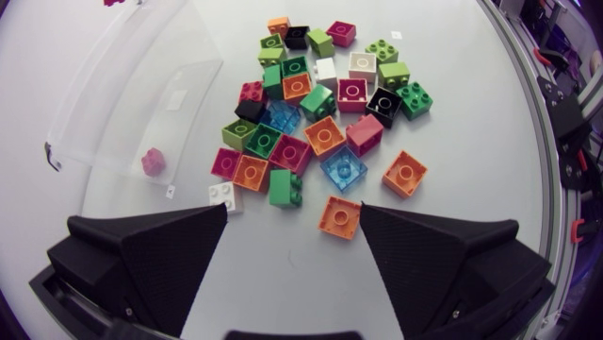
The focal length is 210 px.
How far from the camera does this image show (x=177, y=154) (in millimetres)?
268

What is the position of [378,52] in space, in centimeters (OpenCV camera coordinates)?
(10.6, -12.5, 22.8)

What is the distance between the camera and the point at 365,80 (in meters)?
0.213

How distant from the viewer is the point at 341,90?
0.223 meters

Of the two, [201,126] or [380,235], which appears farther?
[201,126]

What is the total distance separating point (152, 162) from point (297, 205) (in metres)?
0.184

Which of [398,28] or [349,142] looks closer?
[349,142]

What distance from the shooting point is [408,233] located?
6.5 cm

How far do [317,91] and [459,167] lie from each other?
0.174m

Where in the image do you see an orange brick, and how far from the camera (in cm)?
[340,216], 18.2 cm

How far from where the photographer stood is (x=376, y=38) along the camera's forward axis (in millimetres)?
260

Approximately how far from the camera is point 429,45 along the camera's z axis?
0.233 meters

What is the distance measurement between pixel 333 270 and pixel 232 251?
108mm

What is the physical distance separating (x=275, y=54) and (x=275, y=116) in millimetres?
87

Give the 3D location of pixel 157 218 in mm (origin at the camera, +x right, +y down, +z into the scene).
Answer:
(-48, 23, 63)

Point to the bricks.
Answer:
(321, 104)

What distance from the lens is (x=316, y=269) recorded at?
7.15 inches

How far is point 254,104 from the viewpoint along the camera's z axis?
0.754 feet

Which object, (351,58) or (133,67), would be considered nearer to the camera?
(133,67)
